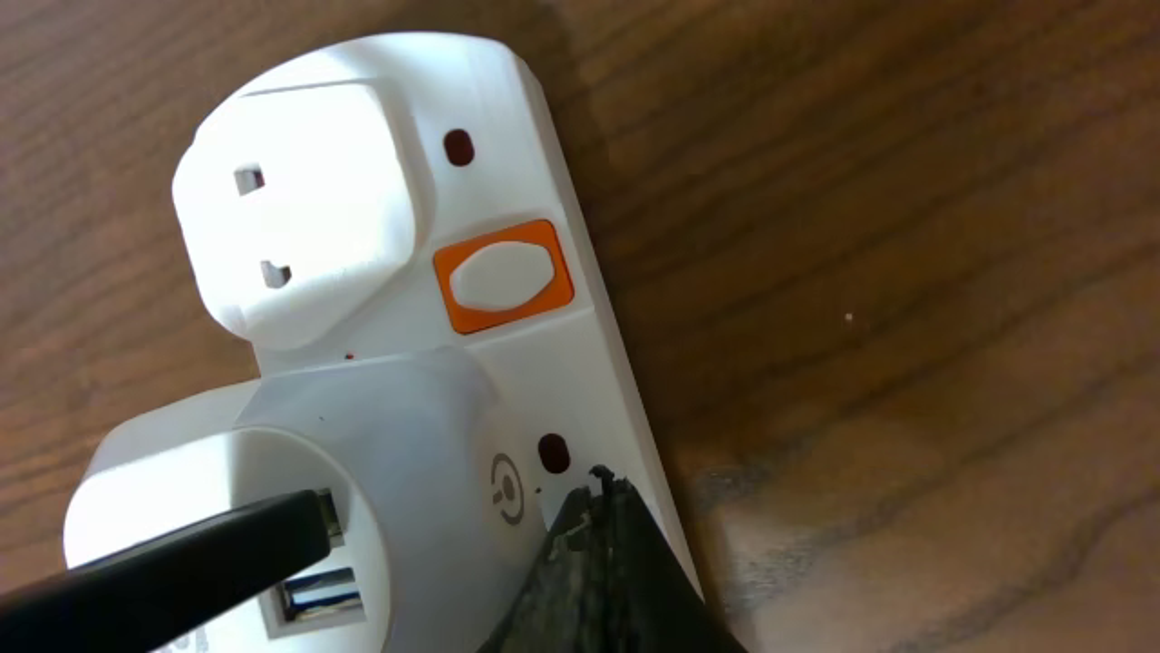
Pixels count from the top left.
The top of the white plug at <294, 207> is 1.2 inches above the table.
